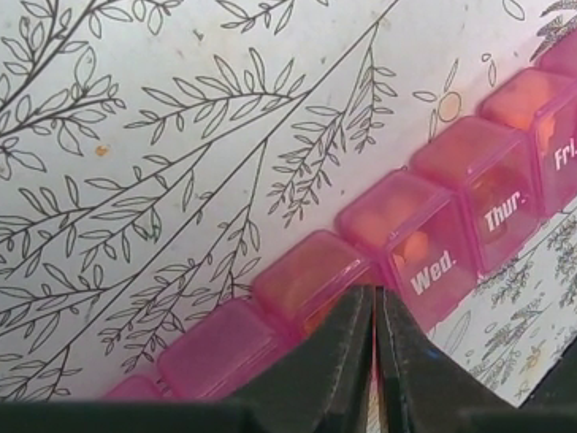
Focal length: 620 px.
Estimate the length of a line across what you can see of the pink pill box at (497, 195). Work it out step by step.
Real size: about 4.1 cm
Edge pixels: (452, 126), (526, 239)
Size in pixels = sqrt((526 - 452)^2 + (239 - 126)^2) = 135 px
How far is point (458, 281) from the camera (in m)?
0.176
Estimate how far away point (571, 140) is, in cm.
18.7
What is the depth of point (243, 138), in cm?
14.0
